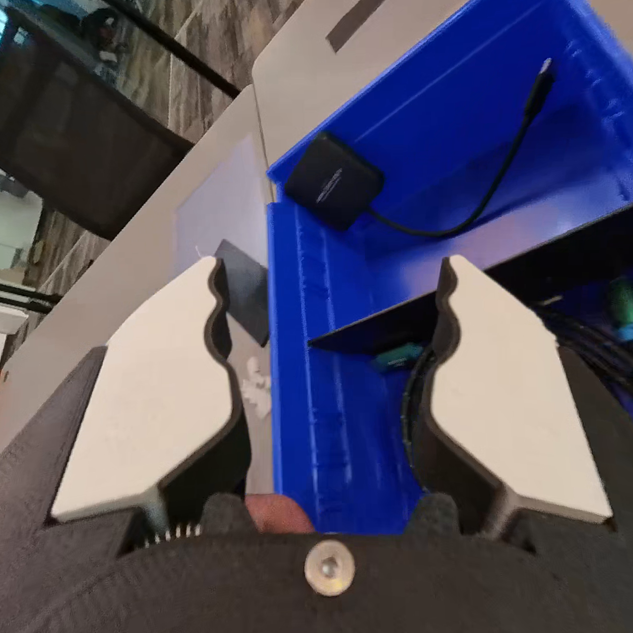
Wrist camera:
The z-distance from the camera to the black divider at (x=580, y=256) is 0.189 m.
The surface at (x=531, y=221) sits 0.256 m from the camera.
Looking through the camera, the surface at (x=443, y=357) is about 0.092 m away.
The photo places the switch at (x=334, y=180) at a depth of 0.288 m.
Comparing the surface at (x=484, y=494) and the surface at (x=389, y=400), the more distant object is the surface at (x=389, y=400).
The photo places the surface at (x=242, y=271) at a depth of 0.510 m.
